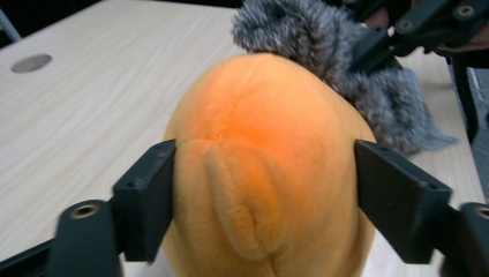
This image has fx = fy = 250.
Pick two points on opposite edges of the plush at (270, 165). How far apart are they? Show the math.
Real span ≈ 6.3 cm
Endpoints: (175, 165), (354, 165)
Span in the image = 354 − 175 = 179 px
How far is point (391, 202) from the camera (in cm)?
7.5
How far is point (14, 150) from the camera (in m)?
0.233
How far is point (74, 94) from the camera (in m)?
0.291
